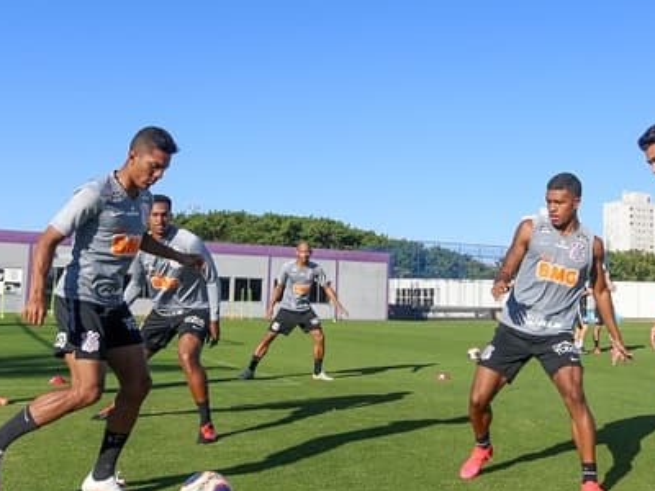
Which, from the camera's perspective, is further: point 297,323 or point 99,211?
point 297,323

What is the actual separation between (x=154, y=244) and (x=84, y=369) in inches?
48.0

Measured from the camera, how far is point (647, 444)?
23.4 ft

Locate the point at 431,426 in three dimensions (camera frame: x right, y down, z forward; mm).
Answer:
(1109, 1928, 7942)

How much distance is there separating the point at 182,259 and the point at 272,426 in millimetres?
2499

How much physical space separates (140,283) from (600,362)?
40.6 ft

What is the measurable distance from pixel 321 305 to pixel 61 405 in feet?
146

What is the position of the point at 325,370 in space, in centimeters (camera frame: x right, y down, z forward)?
(-4, 238, 1425)

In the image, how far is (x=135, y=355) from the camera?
516 centimetres

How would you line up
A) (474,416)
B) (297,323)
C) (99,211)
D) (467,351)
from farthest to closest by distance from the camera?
(467,351) > (297,323) > (474,416) > (99,211)

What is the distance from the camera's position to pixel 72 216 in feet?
15.8

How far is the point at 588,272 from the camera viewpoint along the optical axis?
5.73m

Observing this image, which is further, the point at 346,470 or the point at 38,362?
the point at 38,362

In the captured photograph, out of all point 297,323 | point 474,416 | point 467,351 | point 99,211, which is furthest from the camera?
point 467,351

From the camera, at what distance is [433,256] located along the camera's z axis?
59.1m

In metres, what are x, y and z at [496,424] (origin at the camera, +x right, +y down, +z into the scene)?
(1.84, 1.95, 8.06)

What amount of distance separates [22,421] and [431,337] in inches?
912

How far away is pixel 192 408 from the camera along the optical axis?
28.8 ft

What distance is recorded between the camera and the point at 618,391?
1136cm

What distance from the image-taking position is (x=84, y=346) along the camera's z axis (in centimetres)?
490

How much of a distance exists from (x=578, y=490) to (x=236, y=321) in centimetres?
3592

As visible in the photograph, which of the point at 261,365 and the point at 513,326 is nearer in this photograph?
the point at 513,326

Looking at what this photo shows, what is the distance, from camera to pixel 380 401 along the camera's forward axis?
9.79 metres
